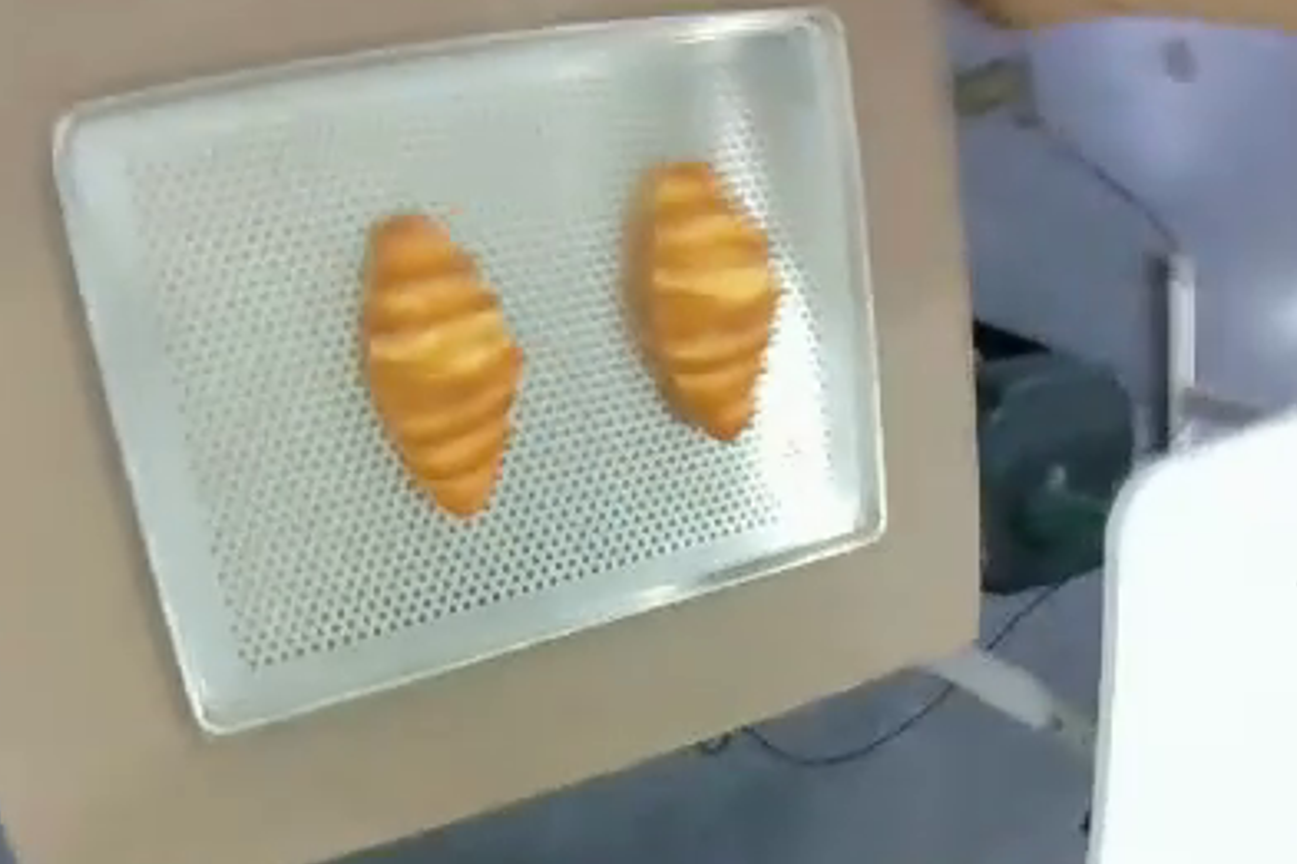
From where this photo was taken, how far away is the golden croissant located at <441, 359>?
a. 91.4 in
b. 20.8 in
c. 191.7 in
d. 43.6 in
b
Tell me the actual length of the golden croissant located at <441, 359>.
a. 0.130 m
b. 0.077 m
a
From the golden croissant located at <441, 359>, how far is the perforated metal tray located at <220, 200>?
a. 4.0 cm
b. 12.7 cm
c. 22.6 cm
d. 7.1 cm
b
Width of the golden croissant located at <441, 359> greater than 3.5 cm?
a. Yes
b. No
a
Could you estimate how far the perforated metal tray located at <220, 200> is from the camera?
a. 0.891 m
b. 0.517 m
b
